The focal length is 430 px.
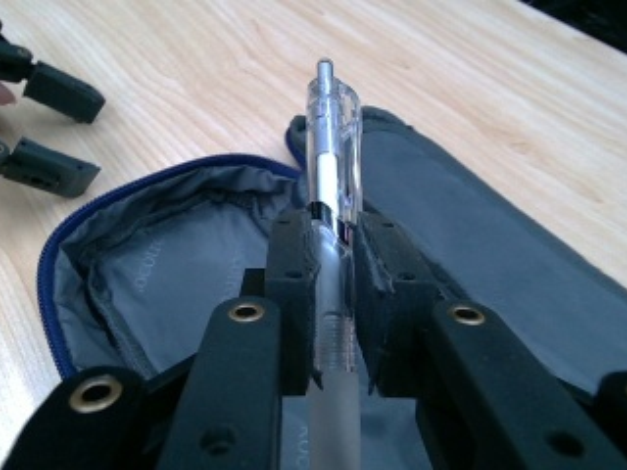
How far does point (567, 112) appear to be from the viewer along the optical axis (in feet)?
1.04

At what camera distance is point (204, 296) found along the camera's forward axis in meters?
0.20

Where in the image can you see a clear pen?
[332,138]

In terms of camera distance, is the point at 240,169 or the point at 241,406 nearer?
the point at 241,406

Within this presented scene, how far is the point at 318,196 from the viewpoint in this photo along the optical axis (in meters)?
0.11

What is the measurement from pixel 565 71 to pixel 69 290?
1.257 feet

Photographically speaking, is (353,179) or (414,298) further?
(353,179)

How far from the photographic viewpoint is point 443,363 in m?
0.07

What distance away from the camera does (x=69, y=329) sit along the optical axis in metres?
0.15

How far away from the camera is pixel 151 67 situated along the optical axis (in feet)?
1.01

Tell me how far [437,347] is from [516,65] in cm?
34.9

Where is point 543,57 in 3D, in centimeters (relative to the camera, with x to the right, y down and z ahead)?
(19.0, -14.7, 35.7)

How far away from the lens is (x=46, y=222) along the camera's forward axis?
222 millimetres

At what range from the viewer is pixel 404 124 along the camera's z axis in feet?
0.91

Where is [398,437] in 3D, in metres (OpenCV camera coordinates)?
(0.034, 0.081, 0.171)

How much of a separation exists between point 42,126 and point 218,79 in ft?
0.40

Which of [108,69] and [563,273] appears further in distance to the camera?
[108,69]

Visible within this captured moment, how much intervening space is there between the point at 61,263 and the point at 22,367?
0.06 metres
